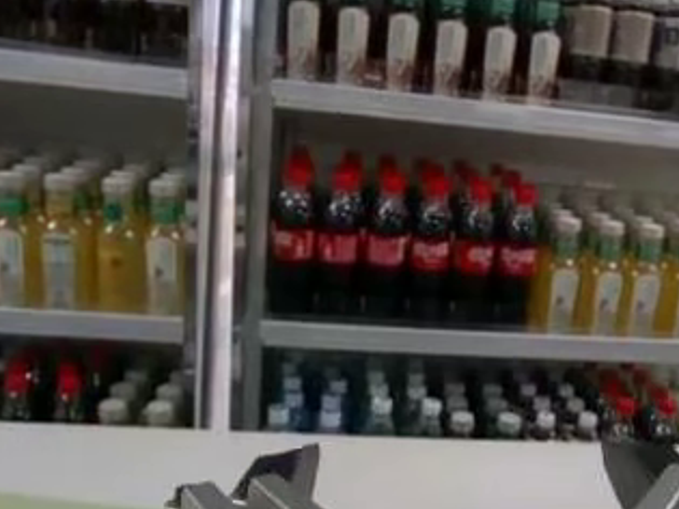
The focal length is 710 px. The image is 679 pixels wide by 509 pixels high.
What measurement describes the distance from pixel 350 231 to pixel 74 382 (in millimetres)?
483

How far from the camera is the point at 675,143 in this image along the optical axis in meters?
1.074

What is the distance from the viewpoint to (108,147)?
1.405 meters

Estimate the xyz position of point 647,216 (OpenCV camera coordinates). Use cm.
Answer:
(55.0, -6.9, 119.9)

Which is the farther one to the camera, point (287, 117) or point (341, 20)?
point (287, 117)

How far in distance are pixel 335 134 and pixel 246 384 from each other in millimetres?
540

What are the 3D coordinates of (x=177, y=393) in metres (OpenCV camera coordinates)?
(-0.261, 0.231, 1.204)

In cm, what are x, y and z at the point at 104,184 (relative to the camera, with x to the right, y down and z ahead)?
(-33.8, -10.1, 110.7)

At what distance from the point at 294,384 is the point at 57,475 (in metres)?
0.765

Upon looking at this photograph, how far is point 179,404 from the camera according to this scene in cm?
118.4

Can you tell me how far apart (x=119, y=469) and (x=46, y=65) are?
71.8 cm

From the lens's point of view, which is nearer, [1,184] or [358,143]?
[1,184]

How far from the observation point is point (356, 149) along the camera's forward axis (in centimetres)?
139.3

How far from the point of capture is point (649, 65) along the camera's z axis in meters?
1.096

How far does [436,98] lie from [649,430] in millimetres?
661

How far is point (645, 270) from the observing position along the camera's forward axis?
1100 mm

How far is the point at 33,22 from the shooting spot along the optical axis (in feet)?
3.593

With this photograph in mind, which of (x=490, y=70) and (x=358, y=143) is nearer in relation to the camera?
(x=490, y=70)

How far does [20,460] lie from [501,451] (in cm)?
36.0

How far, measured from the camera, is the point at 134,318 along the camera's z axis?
1.096 m

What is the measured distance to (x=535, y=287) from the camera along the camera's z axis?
113.0 cm
